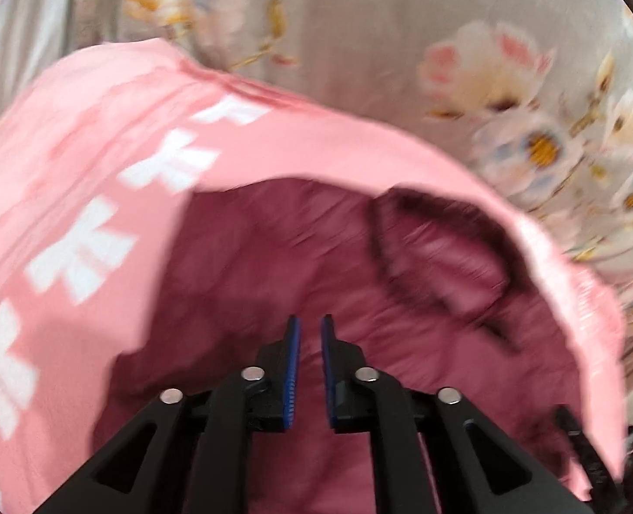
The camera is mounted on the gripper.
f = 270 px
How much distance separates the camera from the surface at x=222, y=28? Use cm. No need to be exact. about 30cm
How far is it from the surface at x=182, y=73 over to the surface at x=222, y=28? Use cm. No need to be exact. about 10cm
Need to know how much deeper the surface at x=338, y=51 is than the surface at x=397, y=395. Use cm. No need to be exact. about 24cm
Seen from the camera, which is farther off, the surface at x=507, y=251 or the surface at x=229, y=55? the surface at x=229, y=55
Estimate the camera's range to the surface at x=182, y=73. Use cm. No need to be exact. about 34cm
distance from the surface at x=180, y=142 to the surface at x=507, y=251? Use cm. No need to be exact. about 43cm
